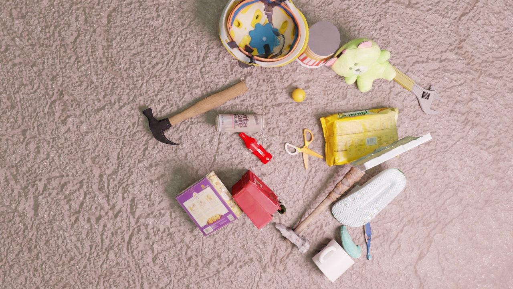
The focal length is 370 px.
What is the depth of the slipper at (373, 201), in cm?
112.2
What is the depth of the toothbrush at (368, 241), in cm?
116.8
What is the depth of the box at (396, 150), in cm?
101.9
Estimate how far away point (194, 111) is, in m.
1.06
